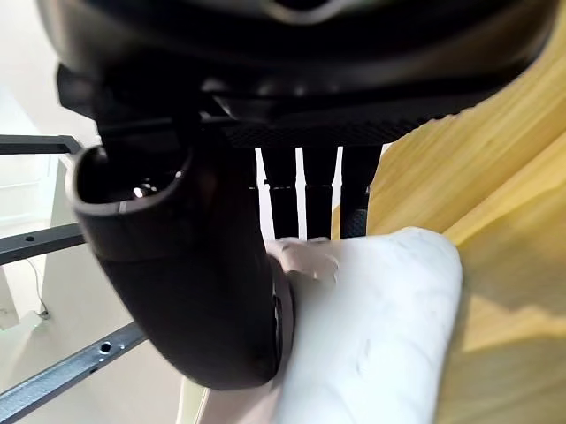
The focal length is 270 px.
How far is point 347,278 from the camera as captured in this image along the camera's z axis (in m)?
0.101

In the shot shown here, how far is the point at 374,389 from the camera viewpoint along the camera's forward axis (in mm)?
90

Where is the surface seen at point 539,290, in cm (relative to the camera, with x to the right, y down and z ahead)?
(10.2, 3.1, 10.8)

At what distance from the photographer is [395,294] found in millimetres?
104

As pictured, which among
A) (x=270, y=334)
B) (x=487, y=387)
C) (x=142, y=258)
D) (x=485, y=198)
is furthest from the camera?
(x=485, y=198)

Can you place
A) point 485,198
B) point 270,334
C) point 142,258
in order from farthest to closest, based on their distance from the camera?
point 485,198, point 270,334, point 142,258

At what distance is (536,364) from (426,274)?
0.046 metres

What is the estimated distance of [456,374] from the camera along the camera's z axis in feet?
0.376

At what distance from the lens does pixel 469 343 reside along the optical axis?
11.9 centimetres

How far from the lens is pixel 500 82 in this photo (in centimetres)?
4.9

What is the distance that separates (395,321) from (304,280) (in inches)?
1.44

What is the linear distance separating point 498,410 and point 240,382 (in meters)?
0.094

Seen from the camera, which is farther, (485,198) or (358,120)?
(485,198)

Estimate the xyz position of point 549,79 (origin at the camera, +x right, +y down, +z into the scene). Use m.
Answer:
(0.121, -0.063, 0.121)

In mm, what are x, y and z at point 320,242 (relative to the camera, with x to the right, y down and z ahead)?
(13, 11, 111)

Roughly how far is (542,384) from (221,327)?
4.34 inches

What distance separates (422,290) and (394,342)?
0.026 m

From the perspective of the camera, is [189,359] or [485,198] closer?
[189,359]

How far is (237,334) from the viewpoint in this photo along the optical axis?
70mm

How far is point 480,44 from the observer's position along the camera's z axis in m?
0.042

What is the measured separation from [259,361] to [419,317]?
0.209 feet

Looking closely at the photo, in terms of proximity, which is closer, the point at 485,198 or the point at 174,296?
the point at 174,296

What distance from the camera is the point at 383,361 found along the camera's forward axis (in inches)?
3.64
